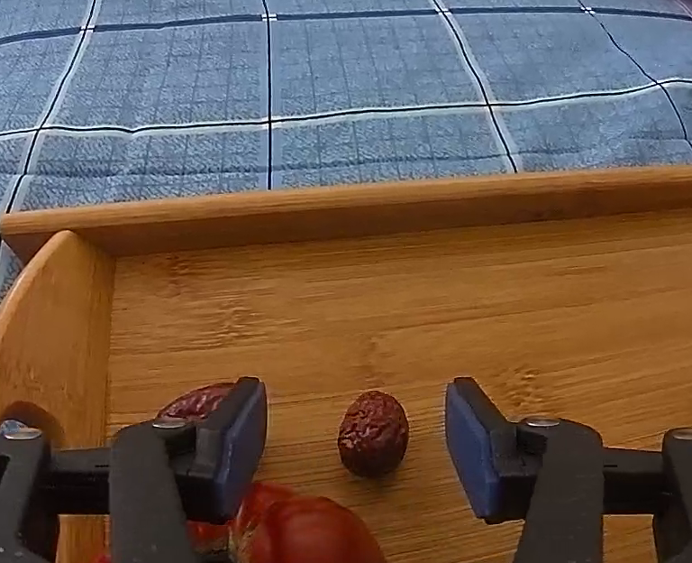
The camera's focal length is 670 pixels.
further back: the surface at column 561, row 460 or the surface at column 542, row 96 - the surface at column 542, row 96
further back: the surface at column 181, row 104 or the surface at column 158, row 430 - the surface at column 181, row 104
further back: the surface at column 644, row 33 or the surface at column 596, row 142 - the surface at column 644, row 33
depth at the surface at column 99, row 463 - 0.095 m
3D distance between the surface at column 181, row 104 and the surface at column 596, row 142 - 0.201 m
